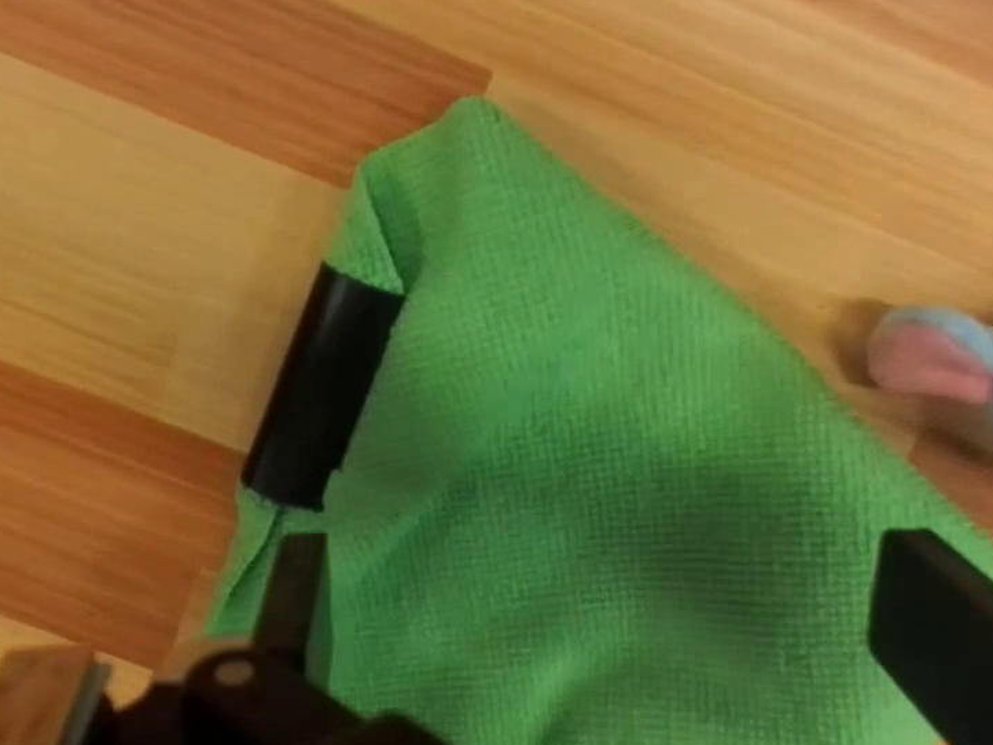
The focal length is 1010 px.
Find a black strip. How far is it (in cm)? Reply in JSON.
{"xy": [328, 362], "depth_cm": 20.8}
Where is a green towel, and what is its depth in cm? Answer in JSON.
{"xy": [615, 495], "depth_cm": 20.7}
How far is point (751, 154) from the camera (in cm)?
21.6
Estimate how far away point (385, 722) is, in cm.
9.7
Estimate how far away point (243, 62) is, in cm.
22.0
